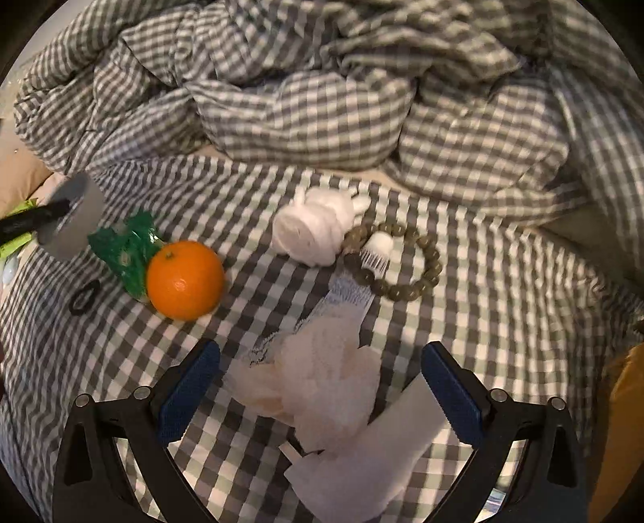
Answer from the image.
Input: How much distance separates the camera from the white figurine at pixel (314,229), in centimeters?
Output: About 15.5 cm.
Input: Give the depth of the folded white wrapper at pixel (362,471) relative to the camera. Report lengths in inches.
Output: Somewhere near 3.1 in.
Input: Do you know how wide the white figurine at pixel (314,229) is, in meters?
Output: That'd be about 0.045 m.
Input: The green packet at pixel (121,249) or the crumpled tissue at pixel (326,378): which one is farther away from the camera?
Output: The green packet is further.
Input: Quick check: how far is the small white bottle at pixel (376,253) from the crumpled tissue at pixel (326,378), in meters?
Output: About 0.098 m apart.
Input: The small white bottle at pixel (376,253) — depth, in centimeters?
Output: It's about 17.3 cm away.
